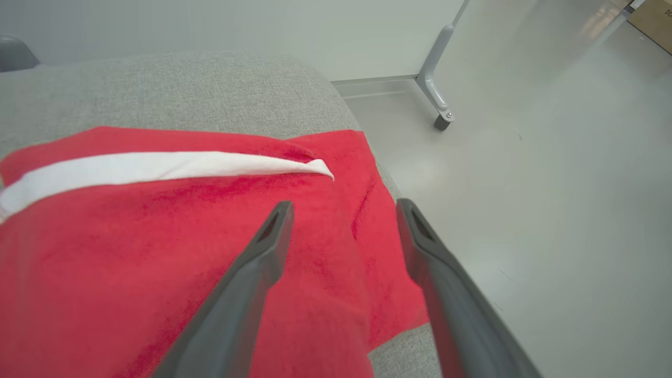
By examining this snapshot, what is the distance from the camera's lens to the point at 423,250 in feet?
0.26

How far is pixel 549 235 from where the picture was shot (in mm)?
622

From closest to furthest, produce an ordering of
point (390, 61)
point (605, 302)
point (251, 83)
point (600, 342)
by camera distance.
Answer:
point (251, 83)
point (600, 342)
point (605, 302)
point (390, 61)

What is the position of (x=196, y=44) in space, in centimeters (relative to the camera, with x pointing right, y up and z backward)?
(-28.4, 29.3, -52.4)

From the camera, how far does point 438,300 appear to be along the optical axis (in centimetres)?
6.8

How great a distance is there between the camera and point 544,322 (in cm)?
49.5

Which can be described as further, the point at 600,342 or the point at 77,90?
the point at 600,342

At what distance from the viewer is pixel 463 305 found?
2.49 inches

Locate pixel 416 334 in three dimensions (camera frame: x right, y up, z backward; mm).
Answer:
(56, -101, -177)

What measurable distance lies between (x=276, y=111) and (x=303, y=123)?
0.095 feet

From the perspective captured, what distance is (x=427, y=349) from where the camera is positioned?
0.17 meters

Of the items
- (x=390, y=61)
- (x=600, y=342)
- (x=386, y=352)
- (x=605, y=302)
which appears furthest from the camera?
(x=390, y=61)

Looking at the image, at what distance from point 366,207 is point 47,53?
644mm

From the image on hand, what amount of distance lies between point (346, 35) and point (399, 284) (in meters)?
0.63

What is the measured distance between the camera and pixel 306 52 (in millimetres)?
636

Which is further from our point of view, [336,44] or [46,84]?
[336,44]

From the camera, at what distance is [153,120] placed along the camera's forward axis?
0.21 m

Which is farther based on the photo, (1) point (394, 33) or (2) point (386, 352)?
(1) point (394, 33)

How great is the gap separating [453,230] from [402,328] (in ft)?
1.53

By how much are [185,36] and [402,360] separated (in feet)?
2.08

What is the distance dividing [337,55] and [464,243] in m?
0.56

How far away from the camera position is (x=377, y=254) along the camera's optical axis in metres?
0.19

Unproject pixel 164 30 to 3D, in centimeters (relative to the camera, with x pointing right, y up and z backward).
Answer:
(-32.6, 29.9, -48.4)
